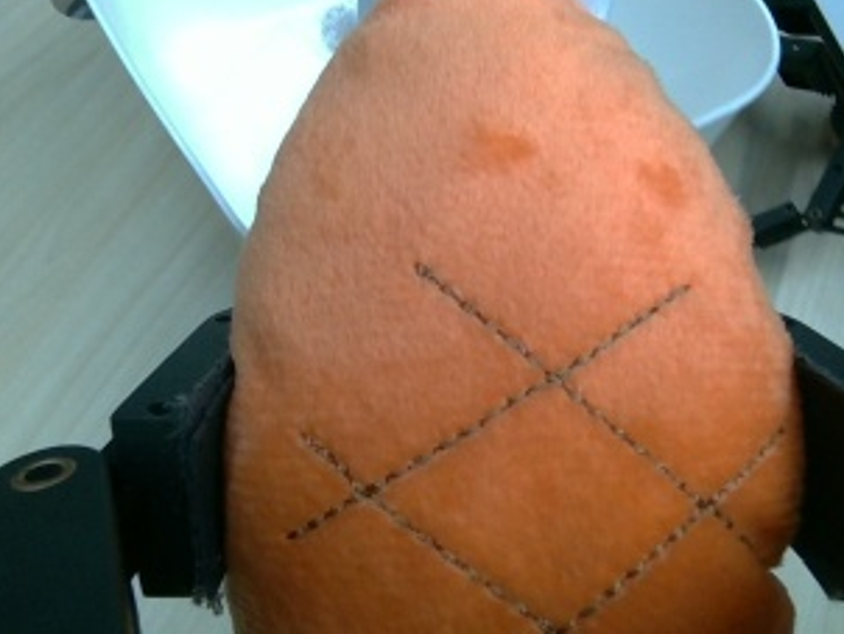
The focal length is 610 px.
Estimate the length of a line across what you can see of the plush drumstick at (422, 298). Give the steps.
Physical span ≈ 6.3 cm
Edge pixels: (236, 298), (767, 298)
Span in pixels = 767 - 236 = 531 px
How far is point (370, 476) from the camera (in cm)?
6.4
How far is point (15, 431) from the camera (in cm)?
26.9
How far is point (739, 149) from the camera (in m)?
0.35
